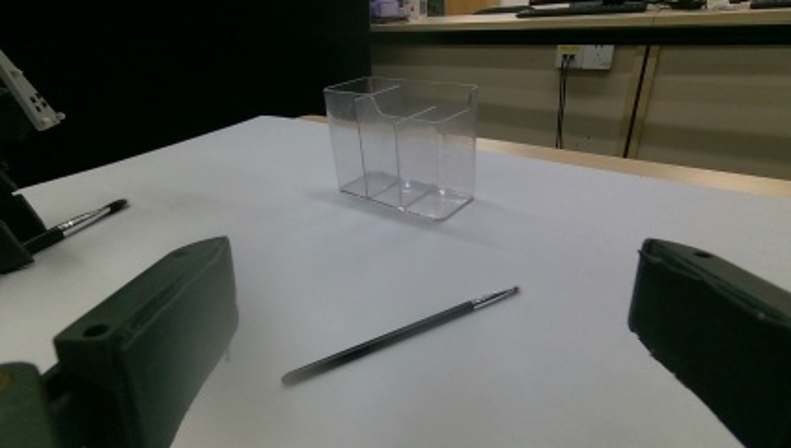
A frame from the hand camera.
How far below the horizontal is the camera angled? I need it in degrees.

29 deg

